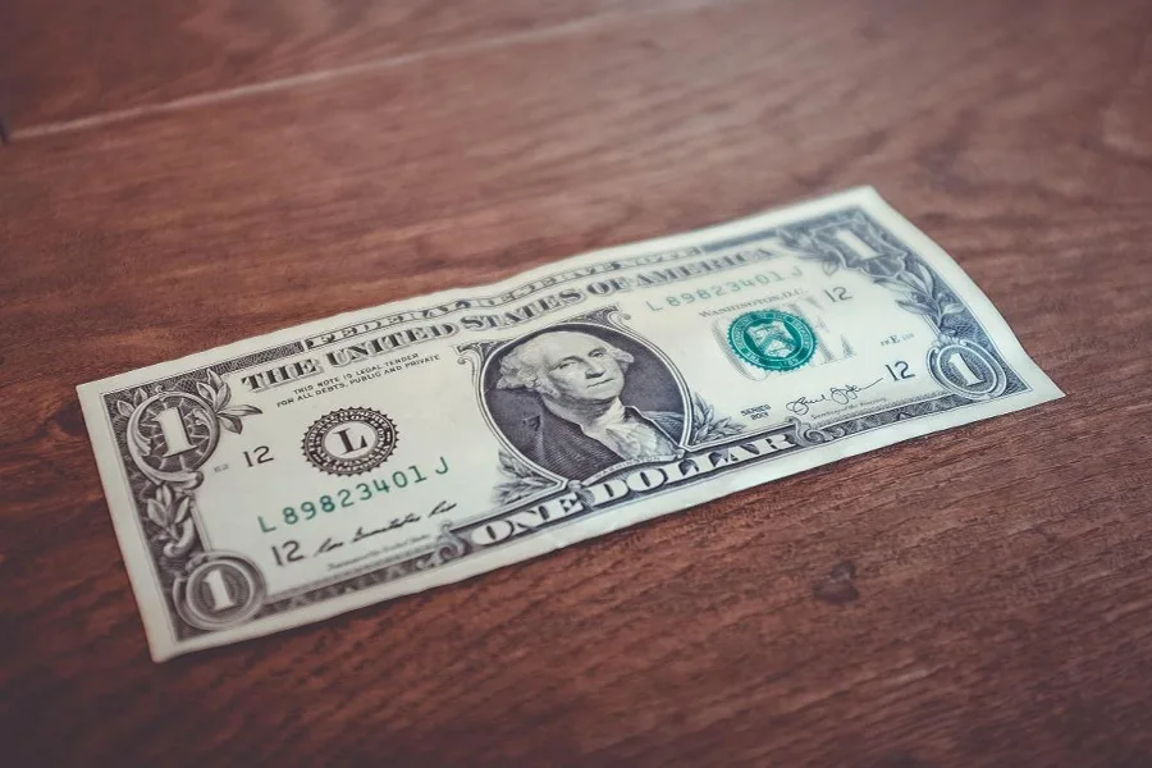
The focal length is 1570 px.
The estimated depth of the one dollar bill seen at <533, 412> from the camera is 25.7 centimeters.
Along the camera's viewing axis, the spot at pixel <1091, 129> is 32.5 centimeters out.
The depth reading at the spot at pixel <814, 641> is 23.2 centimeters.
